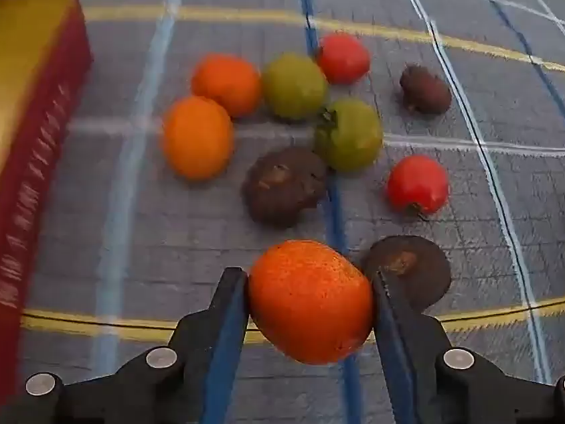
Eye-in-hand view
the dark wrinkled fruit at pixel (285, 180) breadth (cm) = 3.7
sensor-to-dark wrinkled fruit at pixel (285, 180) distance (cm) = 16.2
